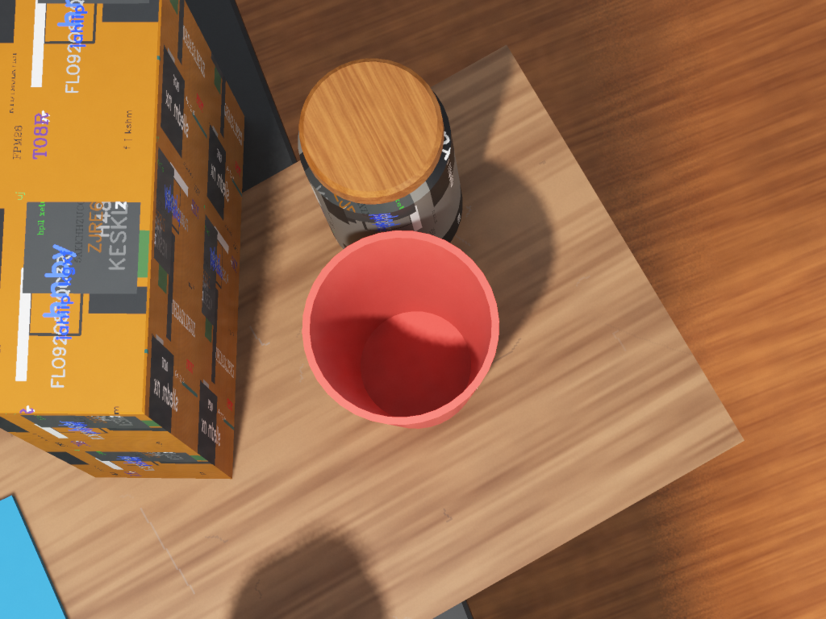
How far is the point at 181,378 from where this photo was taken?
2.711ft

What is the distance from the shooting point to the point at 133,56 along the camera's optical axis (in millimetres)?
777

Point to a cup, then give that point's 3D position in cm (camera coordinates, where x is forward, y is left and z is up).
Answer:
[401,329], at (96.4, 0.5, -0.9)

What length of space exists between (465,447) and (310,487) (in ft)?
0.232

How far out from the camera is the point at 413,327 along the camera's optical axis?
3.162 feet

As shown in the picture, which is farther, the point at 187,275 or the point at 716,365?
the point at 716,365

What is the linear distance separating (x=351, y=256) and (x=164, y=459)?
0.115 meters

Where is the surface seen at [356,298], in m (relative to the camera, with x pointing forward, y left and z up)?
(0.917, 0.024, 0.005)

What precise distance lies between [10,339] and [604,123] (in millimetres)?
988

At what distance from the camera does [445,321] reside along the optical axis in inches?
37.93

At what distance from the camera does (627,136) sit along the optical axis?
1.689 meters

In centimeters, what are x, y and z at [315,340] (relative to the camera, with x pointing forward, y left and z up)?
(87.6, 3.9, -1.3)

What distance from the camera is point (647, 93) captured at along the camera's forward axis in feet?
5.559

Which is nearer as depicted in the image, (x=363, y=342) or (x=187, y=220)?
(x=187, y=220)

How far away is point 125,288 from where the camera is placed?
76.1cm

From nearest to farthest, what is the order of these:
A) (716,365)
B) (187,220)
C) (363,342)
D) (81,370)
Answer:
(81,370)
(187,220)
(363,342)
(716,365)

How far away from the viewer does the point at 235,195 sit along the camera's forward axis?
3.158 ft

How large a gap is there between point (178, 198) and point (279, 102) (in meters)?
0.902
